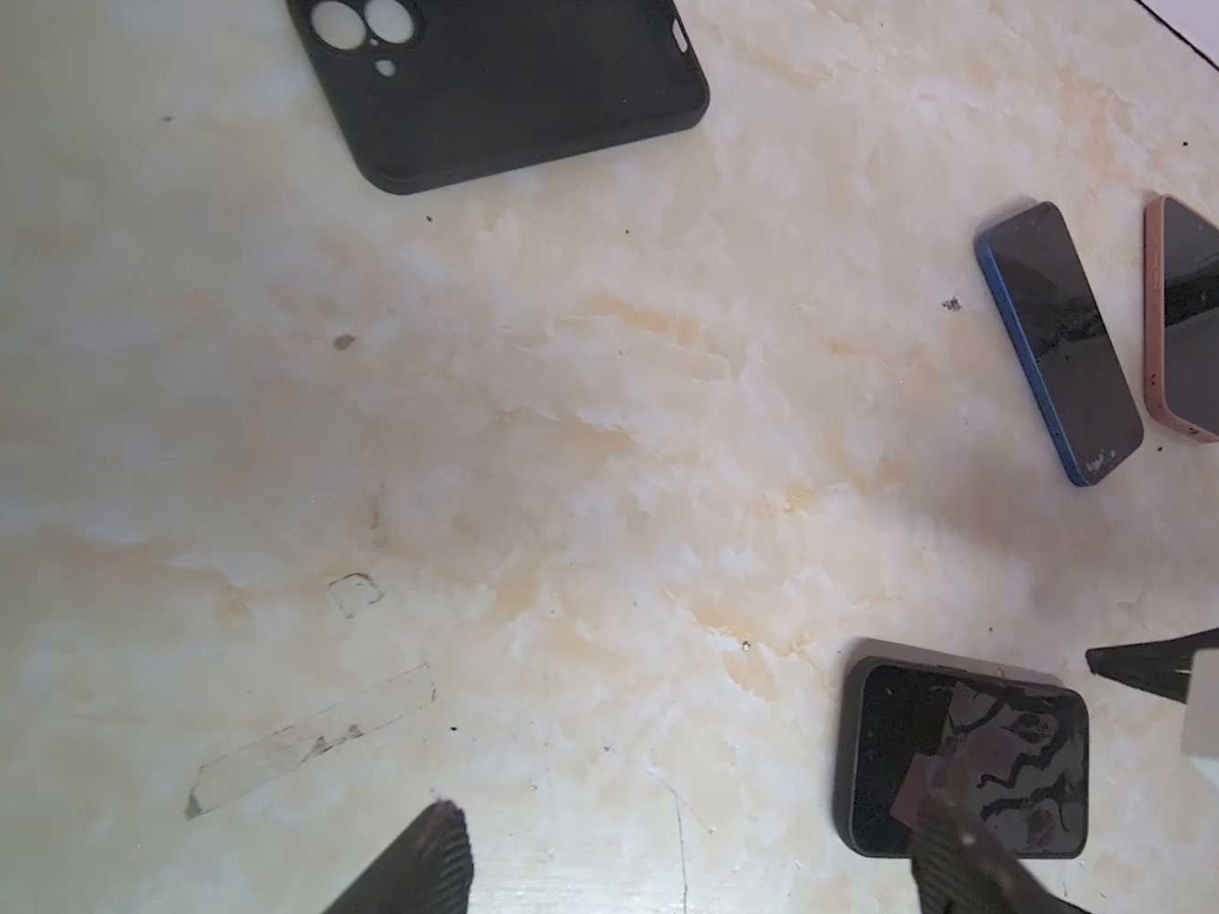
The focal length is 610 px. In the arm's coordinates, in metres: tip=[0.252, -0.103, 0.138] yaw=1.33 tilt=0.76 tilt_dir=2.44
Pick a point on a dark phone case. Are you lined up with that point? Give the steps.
Dark phone case: at (541, 65)
Going straight down, the gripper lands at: (535, 726)
Error right in the image: about -0.009 m
Error up in the image: about 0.235 m
Image right, in the arm's axes = (cos(yaw), sin(yaw)) = (cos(1.33), sin(1.33)) = (0.238, 0.971)
Image up, in the arm's axes = (-sin(yaw), cos(yaw)) = (-0.971, 0.238)
Move = error right * image right + error up * image up = -0.009 * (0.238, 0.971) + 0.235 * (-0.971, 0.238) = (-0.230, 0.047) m
New position = tip + move = (0.252, -0.103) + (-0.230, 0.047) = (0.022, -0.056) m
Length of the move = sqrt((-0.230)^2 + 0.047^2) = 0.235 m
Lined up (within 0.02 m)? 0.235 >= 0.02, so no
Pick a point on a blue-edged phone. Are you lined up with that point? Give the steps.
Blue-edged phone: at (1032, 265)
Going straight down, the gripper lands at: (535, 726)
Error right in the image: about 0.261 m
Error up in the image: about 0.212 m
Image right, in the arm's axes = (cos(yaw), sin(yaw)) = (cos(1.33), sin(1.33)) = (0.238, 0.971)
Image up, in the arm's axes = (-sin(yaw), cos(yaw)) = (-0.971, 0.238)
Move = error right * image right + error up * image up = 0.261 * (0.238, 0.971) + 0.212 * (-0.971, 0.238) = (-0.144, 0.304) m
New position = tip + move = (0.252, -0.103) + (-0.144, 0.304) = (0.108, 0.201) m
Length of the move = sqrt((-0.144)^2 + 0.304^2) = 0.336 m
Lined up (within 0.02 m)? 0.336 >= 0.02, so no
